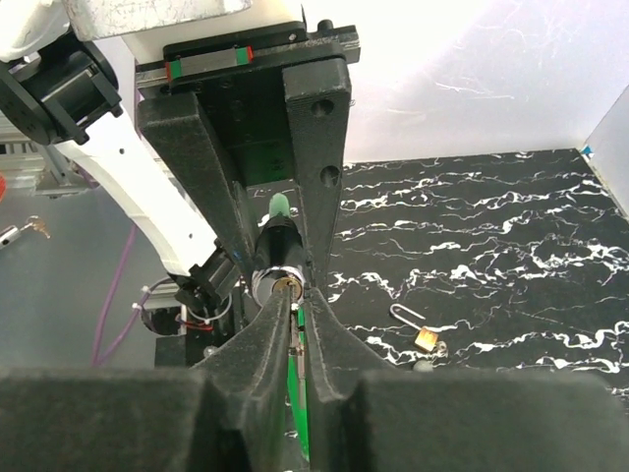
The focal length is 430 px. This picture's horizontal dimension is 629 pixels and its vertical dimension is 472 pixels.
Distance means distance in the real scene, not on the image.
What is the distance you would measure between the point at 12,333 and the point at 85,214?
221 mm

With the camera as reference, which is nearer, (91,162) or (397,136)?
(91,162)

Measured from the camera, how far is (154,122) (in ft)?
0.459

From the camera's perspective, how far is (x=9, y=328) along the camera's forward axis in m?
0.593

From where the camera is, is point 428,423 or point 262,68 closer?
point 428,423

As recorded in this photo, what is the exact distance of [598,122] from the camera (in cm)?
86.5

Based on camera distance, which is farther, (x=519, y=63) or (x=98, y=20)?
(x=519, y=63)

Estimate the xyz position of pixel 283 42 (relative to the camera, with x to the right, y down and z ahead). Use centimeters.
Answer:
(-1.1, -6.7, 14.8)

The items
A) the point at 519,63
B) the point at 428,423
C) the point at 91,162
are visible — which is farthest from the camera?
the point at 519,63

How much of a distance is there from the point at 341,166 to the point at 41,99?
32.4 cm

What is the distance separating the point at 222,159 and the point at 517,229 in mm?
711

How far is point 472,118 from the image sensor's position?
0.824 m

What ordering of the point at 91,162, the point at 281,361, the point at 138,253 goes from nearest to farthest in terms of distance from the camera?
1. the point at 281,361
2. the point at 91,162
3. the point at 138,253

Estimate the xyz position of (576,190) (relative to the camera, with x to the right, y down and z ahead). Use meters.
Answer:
(0.499, -0.087, 0.823)

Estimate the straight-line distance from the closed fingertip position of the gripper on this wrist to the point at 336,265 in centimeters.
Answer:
54.5

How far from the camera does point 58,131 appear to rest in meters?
0.380

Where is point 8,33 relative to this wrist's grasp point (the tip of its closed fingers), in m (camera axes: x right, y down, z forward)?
(-0.223, -0.172, 0.162)

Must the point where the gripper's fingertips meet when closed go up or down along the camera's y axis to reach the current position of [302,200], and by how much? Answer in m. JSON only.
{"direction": "up", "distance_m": 0.035}

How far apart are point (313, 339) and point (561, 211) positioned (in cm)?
83.1

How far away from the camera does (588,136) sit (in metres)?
0.894

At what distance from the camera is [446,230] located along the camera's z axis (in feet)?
2.450

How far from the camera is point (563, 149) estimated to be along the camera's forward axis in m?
0.886

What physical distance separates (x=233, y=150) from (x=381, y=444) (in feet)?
0.547

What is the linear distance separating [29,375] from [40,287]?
72.3 cm

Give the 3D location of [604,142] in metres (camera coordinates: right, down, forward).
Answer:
(0.577, -0.187, 0.859)

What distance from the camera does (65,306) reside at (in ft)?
2.030

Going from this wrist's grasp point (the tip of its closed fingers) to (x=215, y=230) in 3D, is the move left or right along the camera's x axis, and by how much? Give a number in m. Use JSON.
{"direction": "left", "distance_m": 0.036}
